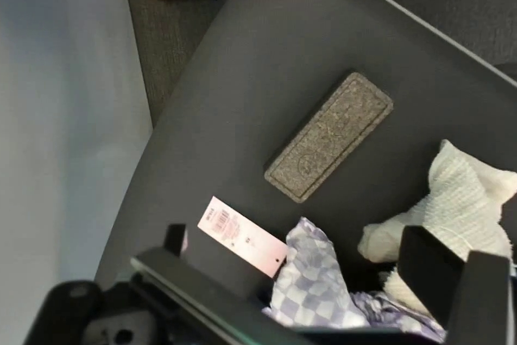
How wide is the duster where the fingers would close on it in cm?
5.1cm
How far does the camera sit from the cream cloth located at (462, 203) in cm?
34.2cm
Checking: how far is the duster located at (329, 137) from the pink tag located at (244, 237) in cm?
14.3cm
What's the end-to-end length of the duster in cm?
13.4cm
